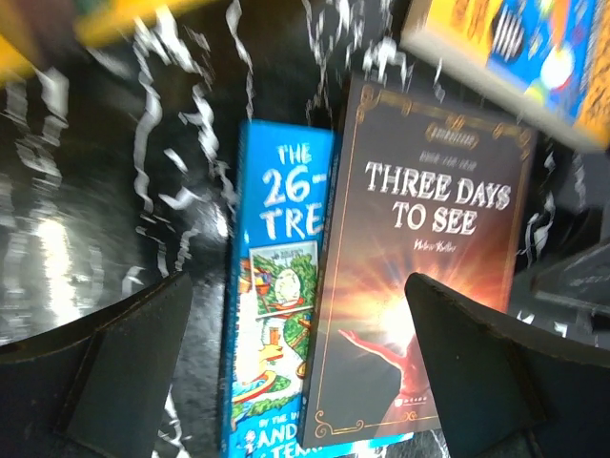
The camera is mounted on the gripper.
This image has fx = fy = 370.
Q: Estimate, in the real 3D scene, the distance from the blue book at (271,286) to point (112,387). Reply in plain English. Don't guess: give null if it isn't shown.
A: The segment joining the blue book at (271,286) and point (112,387) has a length of 117 millimeters.
